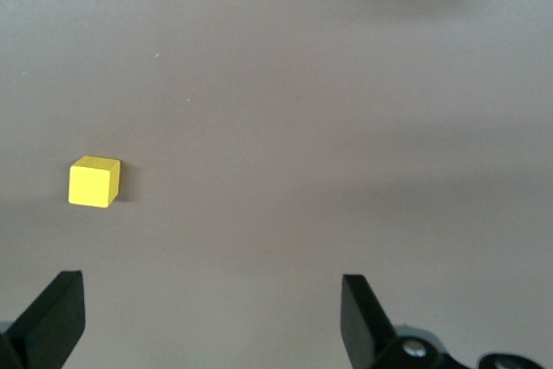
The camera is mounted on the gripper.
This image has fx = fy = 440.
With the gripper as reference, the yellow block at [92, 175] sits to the left.
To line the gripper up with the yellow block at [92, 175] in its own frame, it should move 17.3 centimetres left and 4.4 centimetres down.
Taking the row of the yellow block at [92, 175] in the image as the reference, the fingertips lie below it.
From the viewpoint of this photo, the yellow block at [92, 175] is 53.4 centimetres away.
